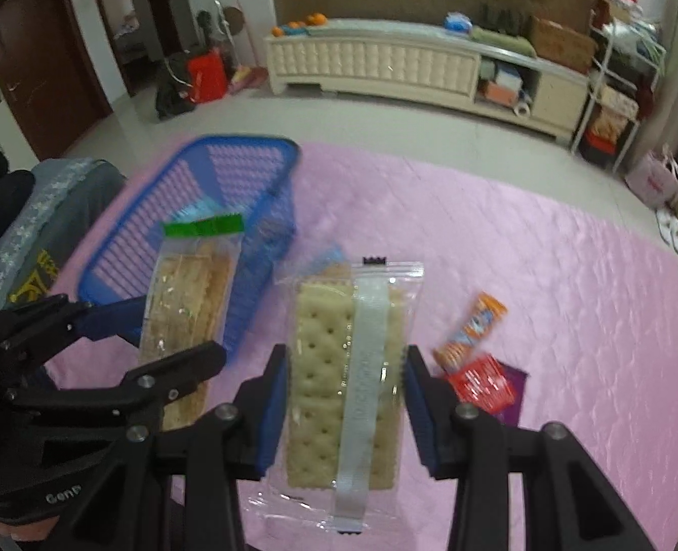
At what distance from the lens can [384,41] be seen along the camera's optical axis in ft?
3.74

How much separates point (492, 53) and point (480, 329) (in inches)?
54.04

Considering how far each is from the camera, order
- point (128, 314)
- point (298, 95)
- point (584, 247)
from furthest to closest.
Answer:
1. point (298, 95)
2. point (584, 247)
3. point (128, 314)

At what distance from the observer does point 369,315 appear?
0.10 meters

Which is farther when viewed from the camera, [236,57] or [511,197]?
[236,57]

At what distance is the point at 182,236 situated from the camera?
0.511 ft

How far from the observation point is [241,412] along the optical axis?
73mm

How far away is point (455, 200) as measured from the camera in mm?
422

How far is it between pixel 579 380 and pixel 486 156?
1.13 metres

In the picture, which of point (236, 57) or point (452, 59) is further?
point (236, 57)

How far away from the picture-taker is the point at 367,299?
0.10 m

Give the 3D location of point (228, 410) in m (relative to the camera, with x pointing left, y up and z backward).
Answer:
(0.029, -0.036, -0.073)

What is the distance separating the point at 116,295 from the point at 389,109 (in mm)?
1466

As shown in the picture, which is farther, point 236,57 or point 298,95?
point 236,57

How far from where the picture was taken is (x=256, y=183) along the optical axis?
37.6cm

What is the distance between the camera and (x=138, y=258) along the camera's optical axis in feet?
1.02

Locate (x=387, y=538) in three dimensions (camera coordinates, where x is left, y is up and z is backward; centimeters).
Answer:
(-4.2, -24.1, -20.5)

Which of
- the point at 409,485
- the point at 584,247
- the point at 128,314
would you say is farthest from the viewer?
the point at 584,247

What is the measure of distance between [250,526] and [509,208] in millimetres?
519

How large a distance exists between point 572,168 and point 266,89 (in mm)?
1781

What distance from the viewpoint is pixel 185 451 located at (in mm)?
62

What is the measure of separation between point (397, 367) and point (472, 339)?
22.6cm

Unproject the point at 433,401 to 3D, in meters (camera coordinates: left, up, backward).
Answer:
(-0.026, -0.036, -0.080)
